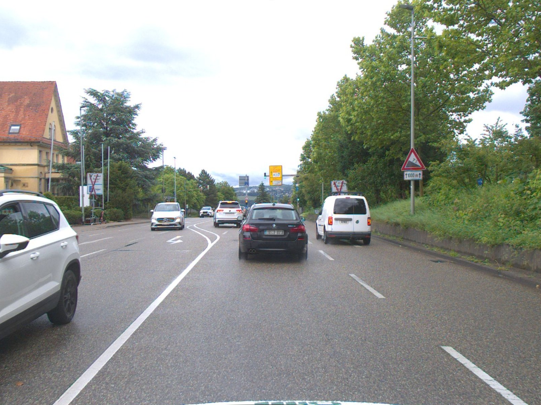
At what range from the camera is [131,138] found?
64266mm

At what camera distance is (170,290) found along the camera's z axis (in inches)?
376

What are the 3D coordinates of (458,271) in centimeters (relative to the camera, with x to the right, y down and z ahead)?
(430, 152, 1251)

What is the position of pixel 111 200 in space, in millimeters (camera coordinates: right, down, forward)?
(-16543, -191, 56557)

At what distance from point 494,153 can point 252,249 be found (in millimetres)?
12563

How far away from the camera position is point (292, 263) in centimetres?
1397

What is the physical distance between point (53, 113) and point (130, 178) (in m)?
21.1

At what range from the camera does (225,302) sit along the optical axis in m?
8.42

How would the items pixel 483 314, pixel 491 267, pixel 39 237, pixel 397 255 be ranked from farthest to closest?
pixel 397 255, pixel 491 267, pixel 483 314, pixel 39 237

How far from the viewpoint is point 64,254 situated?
654 centimetres

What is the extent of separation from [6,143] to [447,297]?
65690 millimetres

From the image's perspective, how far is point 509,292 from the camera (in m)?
9.69

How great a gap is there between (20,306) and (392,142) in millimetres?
29741

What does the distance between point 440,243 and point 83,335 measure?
547 inches

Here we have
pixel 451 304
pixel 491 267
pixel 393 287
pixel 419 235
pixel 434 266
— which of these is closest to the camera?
pixel 451 304

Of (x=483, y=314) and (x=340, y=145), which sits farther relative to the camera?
(x=340, y=145)

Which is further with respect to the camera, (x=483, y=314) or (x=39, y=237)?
(x=483, y=314)

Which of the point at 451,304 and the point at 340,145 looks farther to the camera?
the point at 340,145

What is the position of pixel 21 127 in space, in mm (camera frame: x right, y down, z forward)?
(-30385, -8775, 66394)

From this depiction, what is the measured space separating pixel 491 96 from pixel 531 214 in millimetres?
16055

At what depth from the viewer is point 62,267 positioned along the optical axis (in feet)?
21.2

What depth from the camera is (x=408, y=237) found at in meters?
21.6

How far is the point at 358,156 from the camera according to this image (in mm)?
35333
